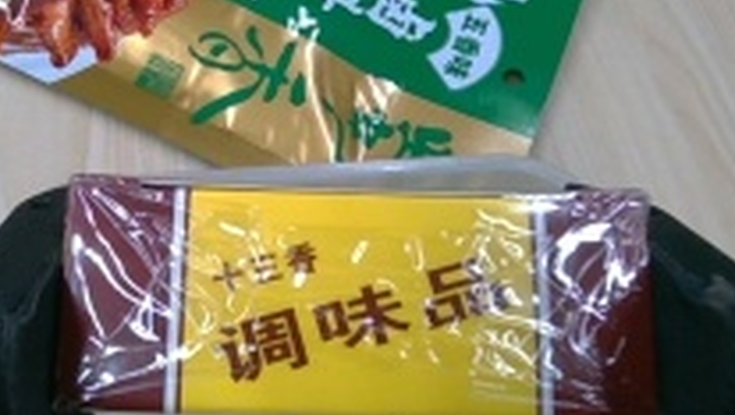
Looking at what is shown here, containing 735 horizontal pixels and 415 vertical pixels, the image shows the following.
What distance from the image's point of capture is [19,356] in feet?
0.212

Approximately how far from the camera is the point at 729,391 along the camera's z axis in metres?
0.074

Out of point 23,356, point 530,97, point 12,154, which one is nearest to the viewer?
point 23,356

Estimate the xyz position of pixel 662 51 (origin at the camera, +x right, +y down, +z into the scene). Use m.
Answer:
(0.117, -0.064, 0.329)

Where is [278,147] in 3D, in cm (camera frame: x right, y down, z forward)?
(-3.1, -2.1, 26.2)

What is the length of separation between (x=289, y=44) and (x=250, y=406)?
21.2cm

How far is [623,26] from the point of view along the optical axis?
330mm

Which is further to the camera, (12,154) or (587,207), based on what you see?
(12,154)

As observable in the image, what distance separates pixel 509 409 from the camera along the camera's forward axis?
0.265 feet

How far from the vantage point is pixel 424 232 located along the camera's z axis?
0.081 metres

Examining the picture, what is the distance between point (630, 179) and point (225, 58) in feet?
0.506

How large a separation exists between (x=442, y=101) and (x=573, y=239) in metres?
0.203

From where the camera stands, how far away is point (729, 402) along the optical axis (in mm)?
74

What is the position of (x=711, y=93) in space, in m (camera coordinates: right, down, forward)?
(0.135, -0.046, 0.327)

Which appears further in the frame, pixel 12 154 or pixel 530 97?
pixel 530 97

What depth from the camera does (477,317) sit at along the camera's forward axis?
3.18 inches

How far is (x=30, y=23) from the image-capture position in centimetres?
25.4

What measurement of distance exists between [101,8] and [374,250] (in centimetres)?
21.8

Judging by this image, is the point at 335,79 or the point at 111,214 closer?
the point at 111,214

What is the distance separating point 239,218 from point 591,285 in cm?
3.6

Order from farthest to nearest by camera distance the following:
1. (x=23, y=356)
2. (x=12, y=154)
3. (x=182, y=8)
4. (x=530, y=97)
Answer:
1. (x=530, y=97)
2. (x=182, y=8)
3. (x=12, y=154)
4. (x=23, y=356)

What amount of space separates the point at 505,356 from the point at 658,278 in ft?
0.057

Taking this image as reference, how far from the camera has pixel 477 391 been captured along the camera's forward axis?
0.080 m
